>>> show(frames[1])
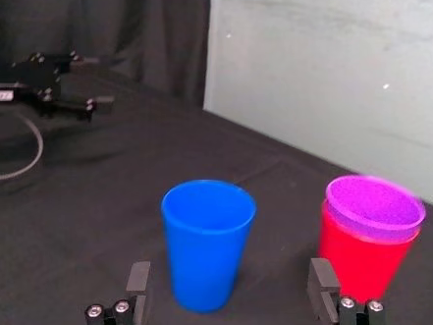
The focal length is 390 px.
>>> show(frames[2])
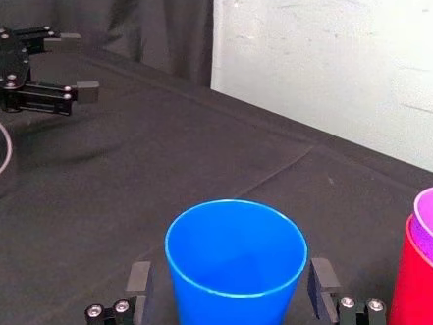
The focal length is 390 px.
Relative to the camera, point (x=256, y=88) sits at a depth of 0.881 meters.
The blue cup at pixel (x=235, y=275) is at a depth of 0.223 meters.
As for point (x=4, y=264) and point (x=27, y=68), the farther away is point (x=27, y=68).
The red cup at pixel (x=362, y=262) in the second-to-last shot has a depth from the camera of 0.259 meters.
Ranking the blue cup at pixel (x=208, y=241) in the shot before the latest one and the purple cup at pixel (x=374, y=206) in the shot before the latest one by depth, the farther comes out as the purple cup.
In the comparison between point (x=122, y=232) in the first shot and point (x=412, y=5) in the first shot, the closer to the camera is point (x=122, y=232) in the first shot.
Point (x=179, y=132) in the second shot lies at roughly 0.448 meters from the camera.
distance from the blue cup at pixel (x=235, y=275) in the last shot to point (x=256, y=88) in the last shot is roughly 0.702 meters
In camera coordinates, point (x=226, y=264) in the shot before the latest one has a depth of 0.262 meters.
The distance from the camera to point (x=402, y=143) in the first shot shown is 0.738 meters.
